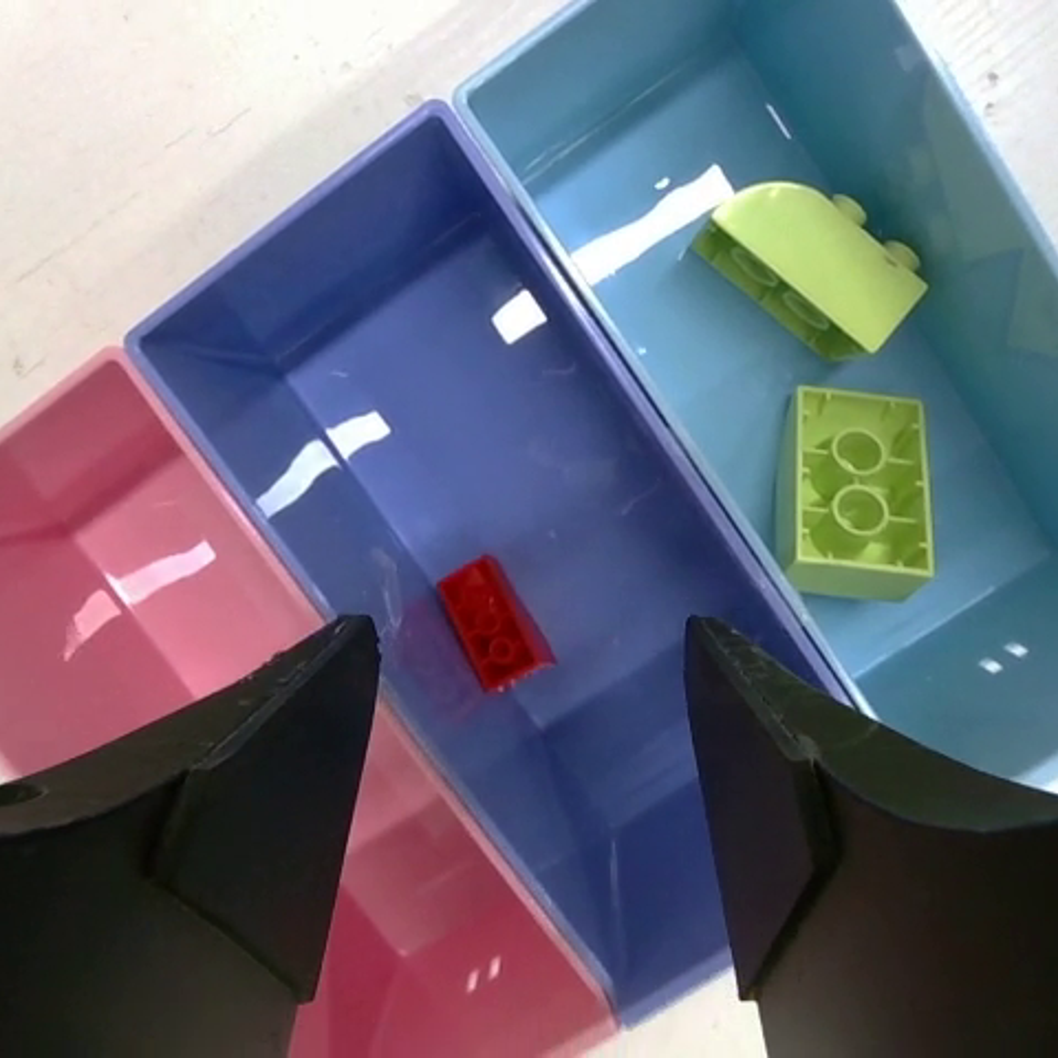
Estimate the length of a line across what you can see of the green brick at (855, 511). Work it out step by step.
Real size ≈ 5.1 cm
Edges: (855, 393), (855, 598)
Size in pixels = 598 - 393 = 205 px
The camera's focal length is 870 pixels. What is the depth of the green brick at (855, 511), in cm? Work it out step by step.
Depth = focal length * real size / size in pixels = 870 * 5.1 / 205 = 21.6 cm
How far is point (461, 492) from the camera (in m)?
0.228
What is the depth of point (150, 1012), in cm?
7.2
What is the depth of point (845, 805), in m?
0.068
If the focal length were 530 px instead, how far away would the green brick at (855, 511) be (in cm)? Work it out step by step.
Depth = focal length * real size / size in pixels = 530 * 5.1 / 205 = 13.2 cm
